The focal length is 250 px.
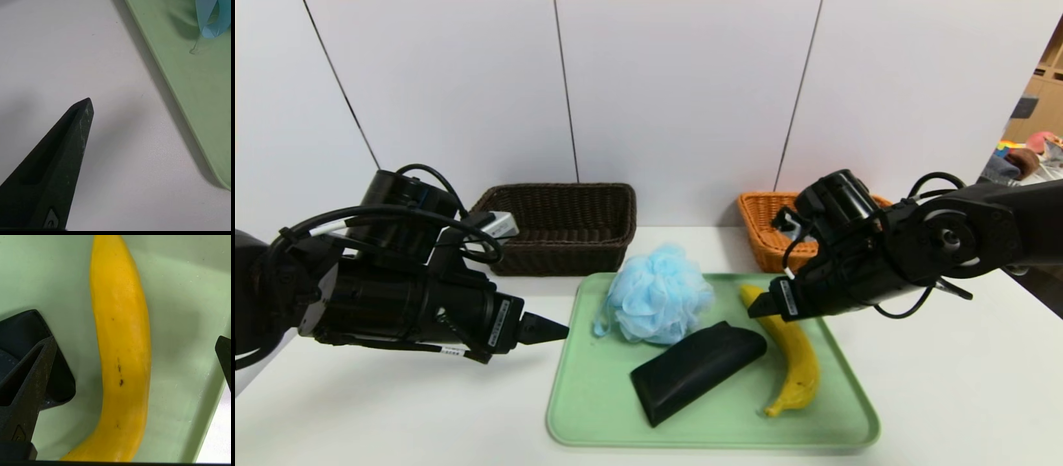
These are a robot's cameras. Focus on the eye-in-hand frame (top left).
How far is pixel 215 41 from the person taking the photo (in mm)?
207

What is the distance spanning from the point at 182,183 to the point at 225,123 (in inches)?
2.53

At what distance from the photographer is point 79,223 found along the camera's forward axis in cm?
20.2

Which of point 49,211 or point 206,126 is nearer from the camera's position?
point 49,211

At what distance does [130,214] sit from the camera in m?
0.203

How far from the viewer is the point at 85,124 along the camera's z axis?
0.116 m

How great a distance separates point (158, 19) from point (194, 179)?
0.454 feet

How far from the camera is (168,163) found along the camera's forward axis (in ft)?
0.674

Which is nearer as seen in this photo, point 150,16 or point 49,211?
point 49,211

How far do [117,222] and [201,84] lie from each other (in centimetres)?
13.2

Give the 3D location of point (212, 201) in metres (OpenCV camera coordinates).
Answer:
(0.083, 0.075, 0.206)

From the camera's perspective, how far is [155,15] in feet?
0.675

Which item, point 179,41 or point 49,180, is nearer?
point 49,180

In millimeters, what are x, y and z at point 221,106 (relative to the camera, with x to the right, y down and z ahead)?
(91, -8, 206)

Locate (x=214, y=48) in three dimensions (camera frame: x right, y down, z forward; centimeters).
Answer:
(8.6, -5.8, 20.7)

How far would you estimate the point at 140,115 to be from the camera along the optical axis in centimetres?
20.6

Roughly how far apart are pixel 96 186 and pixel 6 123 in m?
0.081

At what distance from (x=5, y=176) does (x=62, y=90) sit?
2.94 inches

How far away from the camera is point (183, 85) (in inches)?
8.06

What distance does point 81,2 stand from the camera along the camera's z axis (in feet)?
0.677

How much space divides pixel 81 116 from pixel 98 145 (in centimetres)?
9.7
